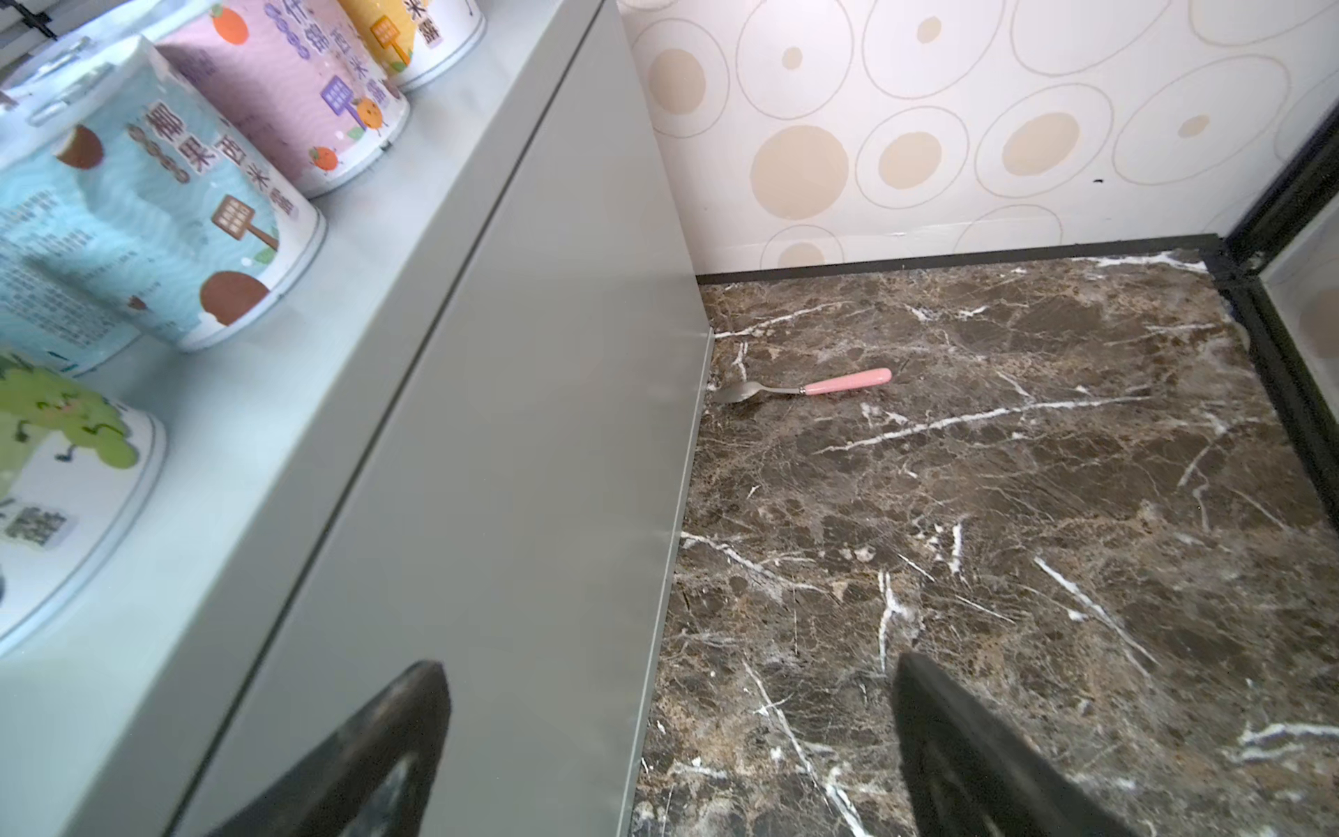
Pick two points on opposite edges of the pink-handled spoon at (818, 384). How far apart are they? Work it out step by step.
Real size ≈ 17.9 cm
Endpoints: (713, 395), (891, 377)
Size in pixels = √((891 − 713)² + (395 − 377)²) = 179 px
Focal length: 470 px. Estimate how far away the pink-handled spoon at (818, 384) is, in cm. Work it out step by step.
Depth = focal length × real size ÷ size in pixels = 470 × 17.9 ÷ 179 = 47.0 cm
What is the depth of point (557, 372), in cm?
24.9
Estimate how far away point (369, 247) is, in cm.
17.0
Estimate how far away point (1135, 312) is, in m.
0.440
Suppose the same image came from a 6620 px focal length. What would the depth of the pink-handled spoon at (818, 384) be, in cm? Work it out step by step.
Depth = focal length × real size ÷ size in pixels = 6620 × 17.9 ÷ 179 = 662.0 cm
